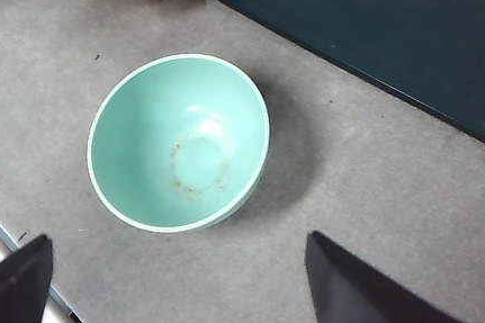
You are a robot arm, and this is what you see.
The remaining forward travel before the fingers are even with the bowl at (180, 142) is 24.2 centimetres.
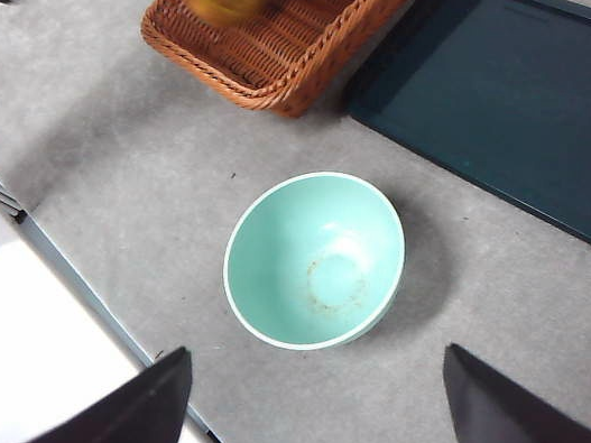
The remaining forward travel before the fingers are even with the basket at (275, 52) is 38.4 centimetres.
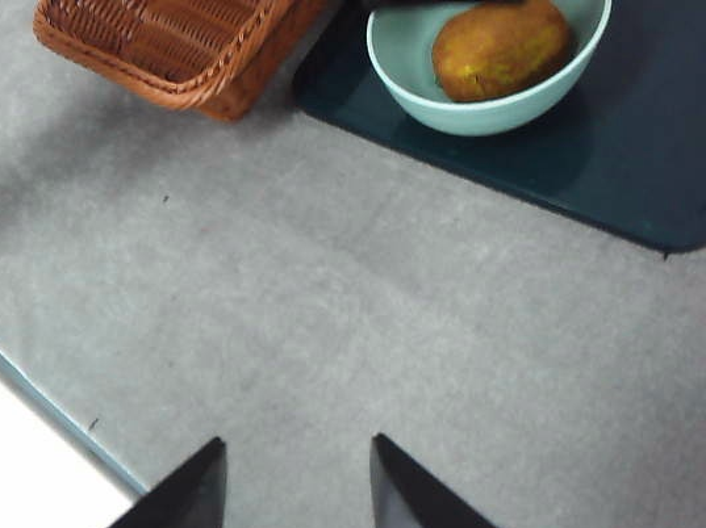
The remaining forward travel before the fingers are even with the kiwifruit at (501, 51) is 22.8 centimetres.
